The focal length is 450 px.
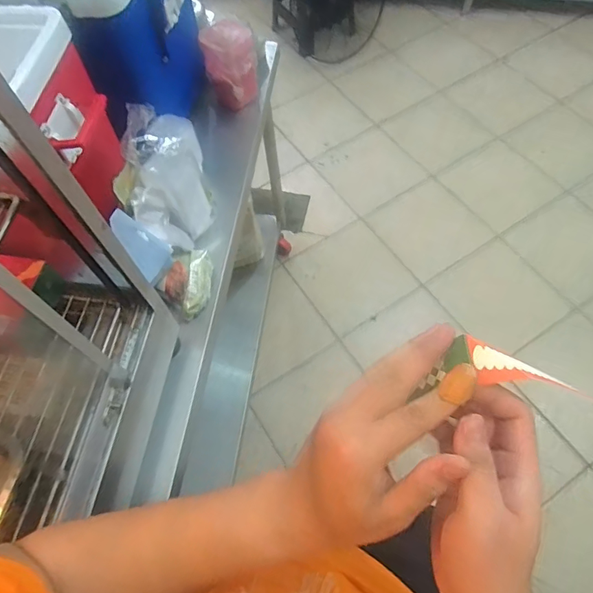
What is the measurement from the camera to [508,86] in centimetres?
220.0

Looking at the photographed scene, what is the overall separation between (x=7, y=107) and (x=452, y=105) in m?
2.343

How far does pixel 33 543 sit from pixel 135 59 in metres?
0.753

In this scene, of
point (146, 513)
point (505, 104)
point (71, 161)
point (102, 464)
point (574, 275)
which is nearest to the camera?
point (146, 513)

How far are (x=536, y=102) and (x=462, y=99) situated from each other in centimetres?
33.9

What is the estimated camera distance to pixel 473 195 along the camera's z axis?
1986 mm

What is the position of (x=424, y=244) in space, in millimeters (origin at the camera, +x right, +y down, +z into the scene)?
(508, -203, 1769)

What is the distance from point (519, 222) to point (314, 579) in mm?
1809

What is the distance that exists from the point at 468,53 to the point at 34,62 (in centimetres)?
231.6

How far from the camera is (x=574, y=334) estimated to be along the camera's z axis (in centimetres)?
158.2

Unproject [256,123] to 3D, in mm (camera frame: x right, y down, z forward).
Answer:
(-92, -398, 1029)

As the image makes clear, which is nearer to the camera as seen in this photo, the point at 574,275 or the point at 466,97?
the point at 574,275

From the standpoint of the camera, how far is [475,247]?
1.747 metres

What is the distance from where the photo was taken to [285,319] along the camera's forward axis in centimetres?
170.2

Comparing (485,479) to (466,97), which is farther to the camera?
(466,97)

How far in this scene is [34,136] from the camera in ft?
1.281

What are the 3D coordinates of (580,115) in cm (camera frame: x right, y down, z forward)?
(132.1, -84.1, 207.7)

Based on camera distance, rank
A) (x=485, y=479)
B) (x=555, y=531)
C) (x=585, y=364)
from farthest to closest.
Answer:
(x=585, y=364), (x=555, y=531), (x=485, y=479)

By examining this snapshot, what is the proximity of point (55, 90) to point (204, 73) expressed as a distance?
44.6 centimetres

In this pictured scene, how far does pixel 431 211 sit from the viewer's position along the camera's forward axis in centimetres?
181.4

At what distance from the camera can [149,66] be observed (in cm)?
82.4

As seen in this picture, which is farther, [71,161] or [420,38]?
[420,38]

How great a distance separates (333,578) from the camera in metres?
0.406
